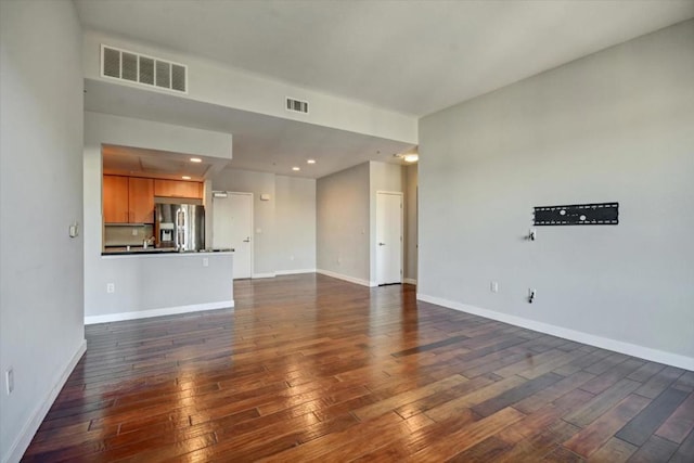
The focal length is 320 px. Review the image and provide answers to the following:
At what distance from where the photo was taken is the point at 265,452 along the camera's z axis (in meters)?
1.73

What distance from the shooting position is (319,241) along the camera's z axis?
8.77 m

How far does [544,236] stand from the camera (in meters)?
3.76

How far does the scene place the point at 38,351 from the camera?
1985 mm

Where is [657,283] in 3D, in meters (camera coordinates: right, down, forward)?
(2.84, 0.48, 2.96)

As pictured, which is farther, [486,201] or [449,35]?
[486,201]

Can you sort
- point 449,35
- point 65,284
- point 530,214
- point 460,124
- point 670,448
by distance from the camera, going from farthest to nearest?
point 460,124, point 530,214, point 449,35, point 65,284, point 670,448

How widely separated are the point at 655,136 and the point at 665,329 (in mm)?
1754

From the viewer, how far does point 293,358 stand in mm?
2986

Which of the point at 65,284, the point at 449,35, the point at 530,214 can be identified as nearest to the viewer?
the point at 65,284

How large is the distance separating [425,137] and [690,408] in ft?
13.8

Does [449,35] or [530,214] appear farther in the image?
[530,214]

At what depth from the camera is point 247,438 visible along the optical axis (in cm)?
184

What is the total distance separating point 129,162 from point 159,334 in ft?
10.9

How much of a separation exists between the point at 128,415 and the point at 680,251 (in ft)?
14.7

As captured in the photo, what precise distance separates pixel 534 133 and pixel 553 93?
0.45m

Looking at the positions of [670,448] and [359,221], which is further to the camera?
[359,221]

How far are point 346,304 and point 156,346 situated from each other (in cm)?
268

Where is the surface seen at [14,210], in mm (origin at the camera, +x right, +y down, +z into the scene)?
(-1682, -104, 1642)

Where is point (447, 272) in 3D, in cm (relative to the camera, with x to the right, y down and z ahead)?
(153, 63, 494)

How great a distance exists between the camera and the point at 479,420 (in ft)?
6.68

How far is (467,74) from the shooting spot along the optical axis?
12.5 feet

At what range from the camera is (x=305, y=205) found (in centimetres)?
881
